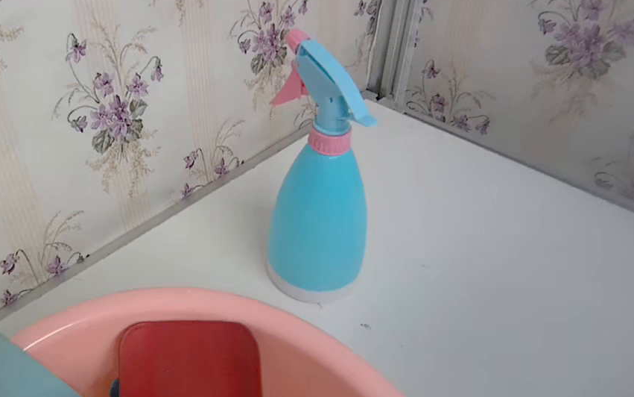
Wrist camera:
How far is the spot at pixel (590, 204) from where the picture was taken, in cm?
Approx. 61.7 cm
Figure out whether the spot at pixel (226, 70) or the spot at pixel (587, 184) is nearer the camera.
The spot at pixel (226, 70)
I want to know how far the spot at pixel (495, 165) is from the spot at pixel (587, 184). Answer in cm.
Approx. 14.3 cm
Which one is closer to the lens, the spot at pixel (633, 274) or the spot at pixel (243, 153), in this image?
The spot at pixel (633, 274)
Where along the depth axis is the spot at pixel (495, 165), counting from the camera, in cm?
Approx. 65.4 cm
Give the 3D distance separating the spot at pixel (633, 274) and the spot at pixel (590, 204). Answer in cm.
Approx. 8.9 cm
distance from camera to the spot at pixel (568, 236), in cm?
Approx. 57.8 cm
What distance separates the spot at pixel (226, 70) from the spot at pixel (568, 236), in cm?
Approx. 36.5 cm
